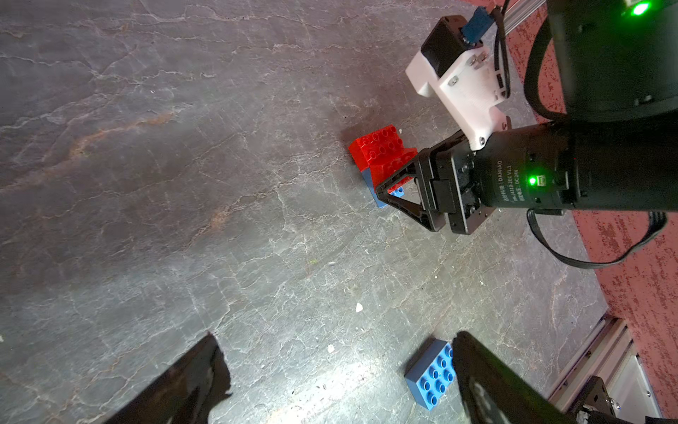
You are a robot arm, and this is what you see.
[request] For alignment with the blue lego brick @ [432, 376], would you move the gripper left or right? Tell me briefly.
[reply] Horizontally, the blue lego brick @ [432, 376] is offset from the gripper to the right.
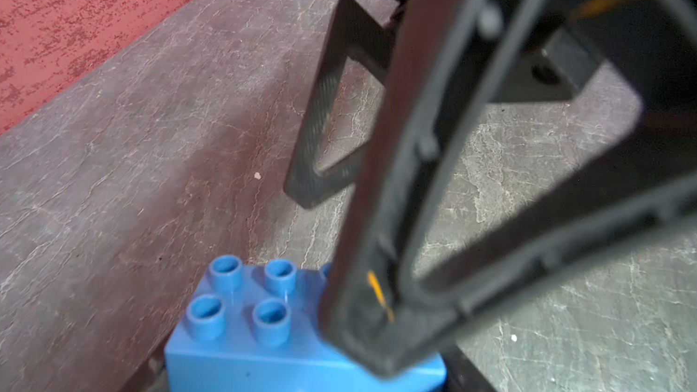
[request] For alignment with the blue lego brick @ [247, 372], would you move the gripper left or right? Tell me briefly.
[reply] Horizontally, the blue lego brick @ [247, 372] is offset from the gripper to the left.
